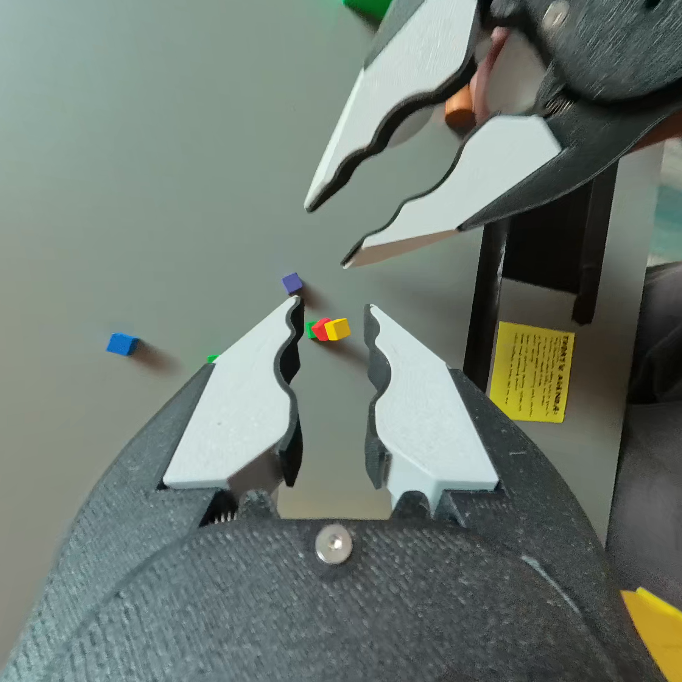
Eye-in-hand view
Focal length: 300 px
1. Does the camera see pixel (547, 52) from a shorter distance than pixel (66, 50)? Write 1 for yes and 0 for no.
1
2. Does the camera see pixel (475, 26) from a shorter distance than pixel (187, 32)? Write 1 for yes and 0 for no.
1
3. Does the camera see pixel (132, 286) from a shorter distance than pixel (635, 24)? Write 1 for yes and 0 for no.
0
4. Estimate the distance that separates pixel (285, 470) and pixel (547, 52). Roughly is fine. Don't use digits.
fifteen centimetres
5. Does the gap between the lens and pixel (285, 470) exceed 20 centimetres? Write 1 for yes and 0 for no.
0
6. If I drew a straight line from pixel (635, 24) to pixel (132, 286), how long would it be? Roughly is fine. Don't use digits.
twenty-three centimetres
